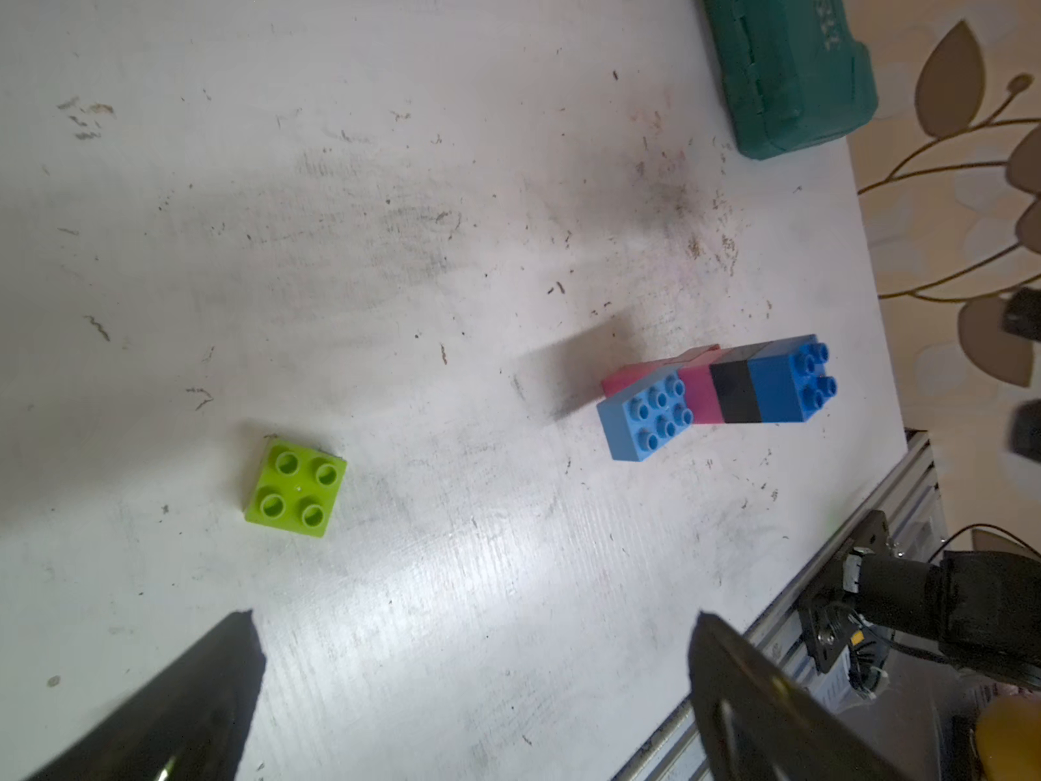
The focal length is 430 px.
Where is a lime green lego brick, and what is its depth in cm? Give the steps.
Position in the image: (300, 476)
Opposite edges: (259, 478), (333, 503)
Size in the image = √((333 − 259)² + (503 − 478)²) = 78 px
True size ≈ 3.1 cm
Distance from the camera = focal length × true size / size in the image = 430 × 3.1 / 78 = 17.1 cm
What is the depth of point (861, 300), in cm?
51.8
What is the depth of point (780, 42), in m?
0.355
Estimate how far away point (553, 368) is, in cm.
27.6
